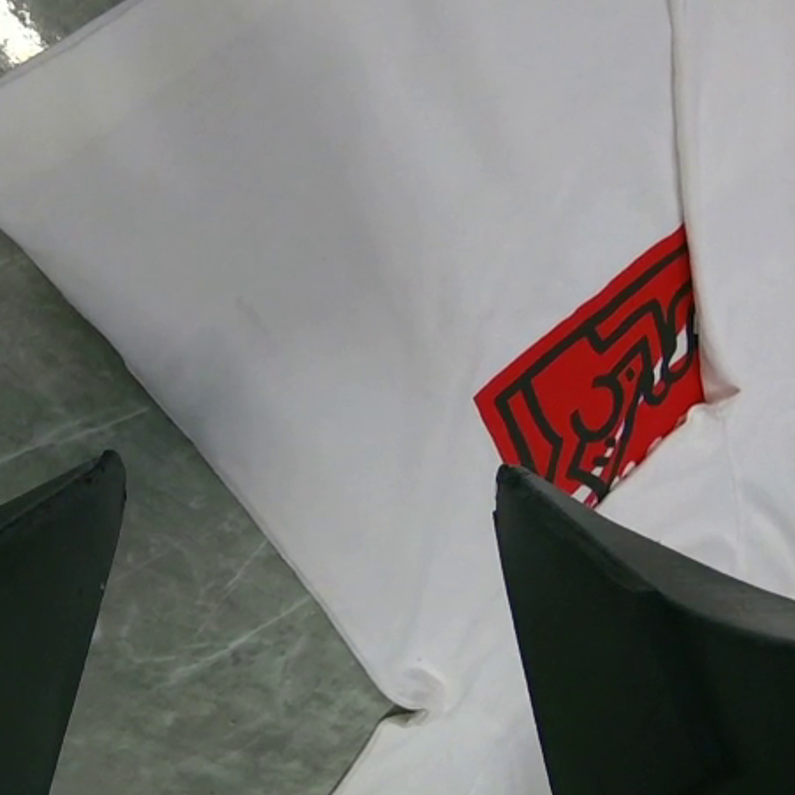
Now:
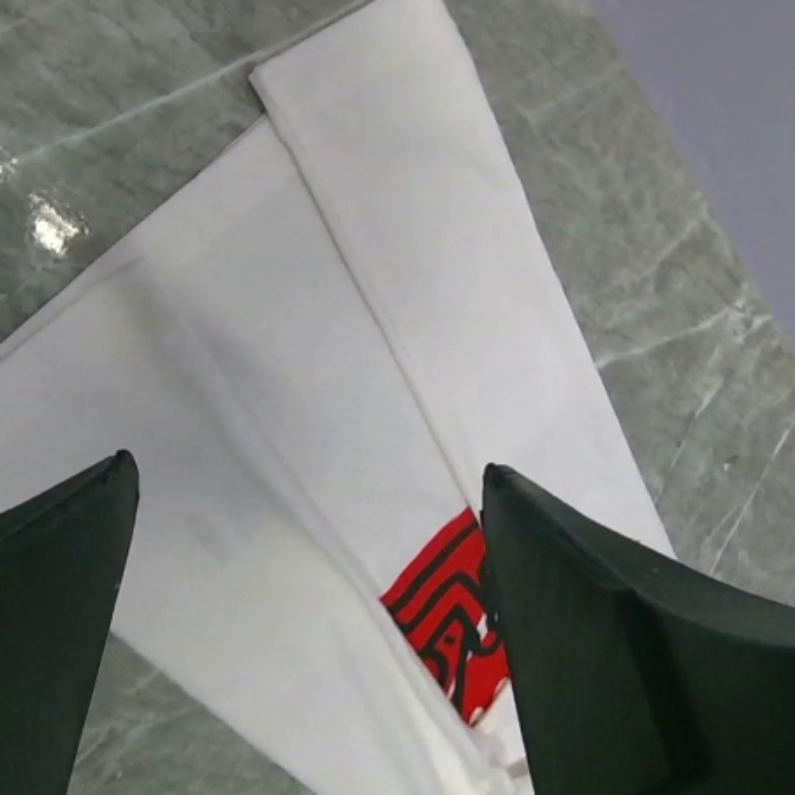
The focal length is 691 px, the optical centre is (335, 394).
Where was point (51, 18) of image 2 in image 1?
out of view
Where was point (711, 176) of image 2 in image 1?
out of view
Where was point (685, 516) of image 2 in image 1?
out of view
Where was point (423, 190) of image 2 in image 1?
out of view
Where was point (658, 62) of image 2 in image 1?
out of view
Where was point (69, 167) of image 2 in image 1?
out of view
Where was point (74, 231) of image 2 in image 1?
out of view
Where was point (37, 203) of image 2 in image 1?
out of view
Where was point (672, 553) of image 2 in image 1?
out of view
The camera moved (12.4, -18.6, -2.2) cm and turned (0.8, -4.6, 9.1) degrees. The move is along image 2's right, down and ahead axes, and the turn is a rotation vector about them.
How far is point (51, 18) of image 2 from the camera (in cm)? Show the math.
In image 1: out of view, so can't triangulate
Estimated depth ≈ 24.0 cm
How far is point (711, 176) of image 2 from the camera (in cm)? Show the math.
In image 1: out of view, so can't triangulate
Estimated depth ≈ 39.4 cm
